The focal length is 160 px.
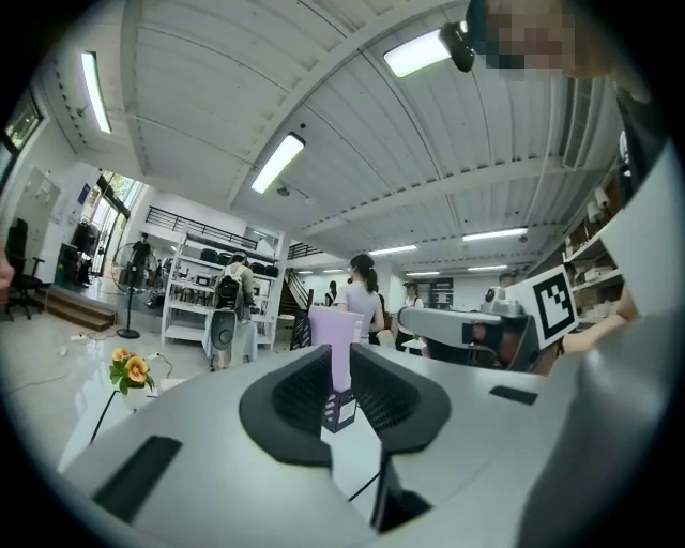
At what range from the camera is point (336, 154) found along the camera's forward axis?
1792 millimetres

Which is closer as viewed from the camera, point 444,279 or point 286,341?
point 286,341

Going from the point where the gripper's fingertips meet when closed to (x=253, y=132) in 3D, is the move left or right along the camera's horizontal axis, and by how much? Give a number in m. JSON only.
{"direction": "left", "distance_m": 1.027}

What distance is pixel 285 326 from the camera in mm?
3671

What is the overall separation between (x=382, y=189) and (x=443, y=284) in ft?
14.410

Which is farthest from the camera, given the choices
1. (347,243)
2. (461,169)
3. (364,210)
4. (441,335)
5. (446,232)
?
(347,243)

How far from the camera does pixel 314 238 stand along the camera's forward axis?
4345 mm

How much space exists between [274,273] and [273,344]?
146.1 cm

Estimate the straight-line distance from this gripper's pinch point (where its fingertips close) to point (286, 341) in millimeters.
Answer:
4002

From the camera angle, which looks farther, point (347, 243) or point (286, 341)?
point (347, 243)

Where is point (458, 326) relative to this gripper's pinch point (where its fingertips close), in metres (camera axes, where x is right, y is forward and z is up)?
(0.101, 0.013, -0.001)

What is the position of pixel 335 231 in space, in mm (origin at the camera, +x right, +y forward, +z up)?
(-101, 4033, 926)

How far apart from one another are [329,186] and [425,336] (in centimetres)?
269.1

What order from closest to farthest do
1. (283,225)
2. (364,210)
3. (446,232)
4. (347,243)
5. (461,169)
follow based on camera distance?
(461,169), (364,210), (446,232), (283,225), (347,243)

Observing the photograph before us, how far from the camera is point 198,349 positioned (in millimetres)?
1945

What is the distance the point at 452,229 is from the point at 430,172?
5.940 ft

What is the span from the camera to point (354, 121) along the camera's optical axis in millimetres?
1326

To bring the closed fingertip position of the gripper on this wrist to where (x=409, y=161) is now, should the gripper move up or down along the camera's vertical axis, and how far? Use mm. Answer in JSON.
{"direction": "up", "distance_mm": 1402}

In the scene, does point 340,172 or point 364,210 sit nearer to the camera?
point 340,172

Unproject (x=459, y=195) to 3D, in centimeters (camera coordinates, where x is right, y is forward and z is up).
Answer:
(188.5, 206.0, 114.3)

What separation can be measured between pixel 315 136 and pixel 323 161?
1.276ft

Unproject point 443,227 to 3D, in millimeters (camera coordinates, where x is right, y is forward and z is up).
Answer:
(2225, 3047, 870)

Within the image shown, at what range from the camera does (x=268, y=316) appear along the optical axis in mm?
3214

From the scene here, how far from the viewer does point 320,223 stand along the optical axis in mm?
3633

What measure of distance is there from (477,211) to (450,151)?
4.924 ft

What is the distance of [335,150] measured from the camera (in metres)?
1.729

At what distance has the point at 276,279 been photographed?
3.216m
